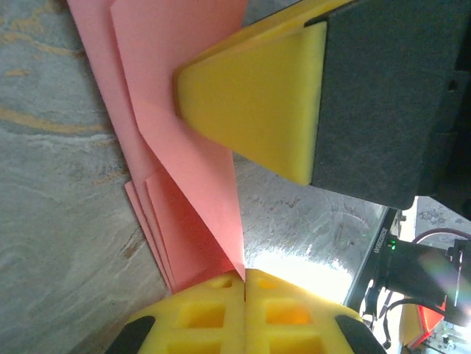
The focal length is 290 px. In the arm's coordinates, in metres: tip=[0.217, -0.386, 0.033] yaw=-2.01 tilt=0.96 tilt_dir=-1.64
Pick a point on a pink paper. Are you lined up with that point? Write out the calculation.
Pink paper: at (160, 33)
Spot straight below the gripper: (209, 273)
Gap right in the image ≈ -0.018 m
Gap up in the image ≈ 0.076 m
Image right, in the arm's axes = (cos(yaw), sin(yaw)) = (cos(-2.01), sin(-2.01)) = (-0.425, -0.905)
Image up, in the arm's axes = (-sin(yaw), cos(yaw)) = (0.905, -0.425)
Move = gap right × image right + gap up × image up = -0.018 × (-0.425, -0.905) + 0.076 × (0.905, -0.425) = (0.076, -0.016) m
Target = tip + move = (0.217, -0.386) + (0.076, -0.016) = (0.293, -0.402) m
Length of the move = √(0.076² + (-0.016)²) = 0.078 m
Lined up (within 0.02 m)? 0.078 ≥ 0.02, so no
